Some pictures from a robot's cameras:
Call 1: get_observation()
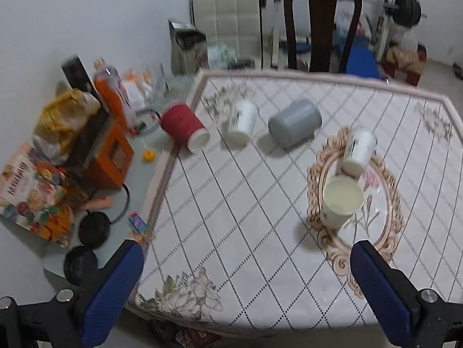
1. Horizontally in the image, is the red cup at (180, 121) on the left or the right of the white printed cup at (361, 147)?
left
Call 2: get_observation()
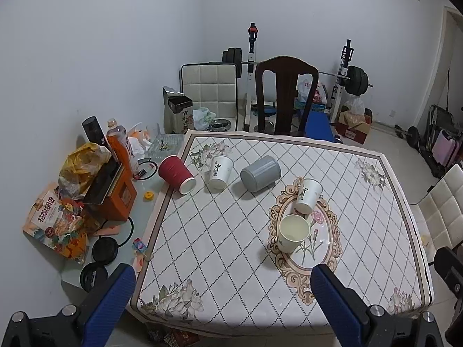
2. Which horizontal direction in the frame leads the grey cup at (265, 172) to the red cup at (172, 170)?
left
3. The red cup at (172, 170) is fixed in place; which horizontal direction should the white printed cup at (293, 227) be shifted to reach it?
left
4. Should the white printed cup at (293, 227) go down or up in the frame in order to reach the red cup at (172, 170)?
up
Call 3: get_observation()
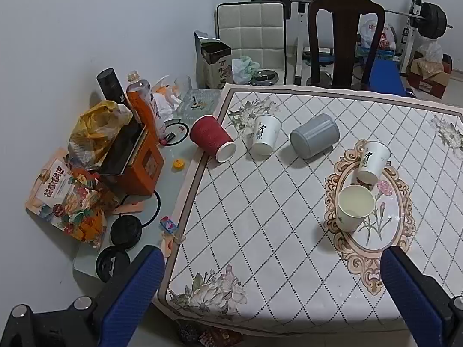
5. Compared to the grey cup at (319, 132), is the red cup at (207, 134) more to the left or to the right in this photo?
left
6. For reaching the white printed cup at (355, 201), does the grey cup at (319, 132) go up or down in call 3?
down
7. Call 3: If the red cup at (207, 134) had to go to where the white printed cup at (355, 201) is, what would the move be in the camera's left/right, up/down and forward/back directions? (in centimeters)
32.0 centimeters right / 15.1 centimeters down / 15.3 centimeters back
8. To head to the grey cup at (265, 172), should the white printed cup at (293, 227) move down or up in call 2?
up
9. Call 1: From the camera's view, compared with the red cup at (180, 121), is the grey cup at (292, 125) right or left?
right
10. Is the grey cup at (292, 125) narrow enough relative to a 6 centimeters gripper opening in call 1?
no
